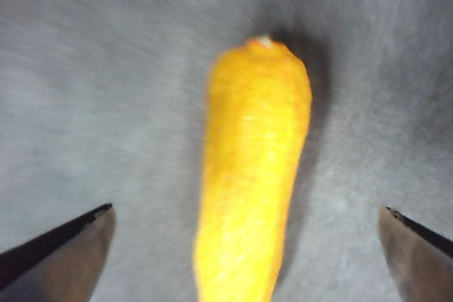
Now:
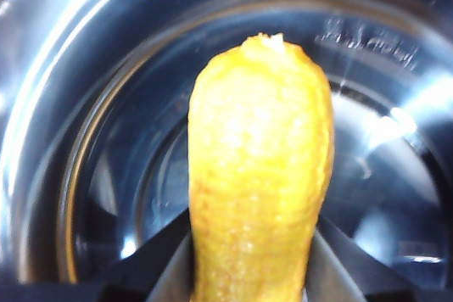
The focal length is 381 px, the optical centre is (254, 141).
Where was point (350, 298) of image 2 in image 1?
on the gripper
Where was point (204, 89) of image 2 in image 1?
moved
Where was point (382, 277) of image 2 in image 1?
on the gripper
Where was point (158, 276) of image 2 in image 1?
on the gripper
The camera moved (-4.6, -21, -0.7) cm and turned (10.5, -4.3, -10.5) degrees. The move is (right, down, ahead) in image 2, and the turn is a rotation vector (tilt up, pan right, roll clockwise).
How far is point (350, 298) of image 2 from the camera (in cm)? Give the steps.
In image 1: it moves with the camera, so can't triangulate
Depth ≈ 7.1 cm
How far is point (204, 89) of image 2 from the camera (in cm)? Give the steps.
In image 1: it moved, so can't triangulate
Depth ≈ 9.6 cm
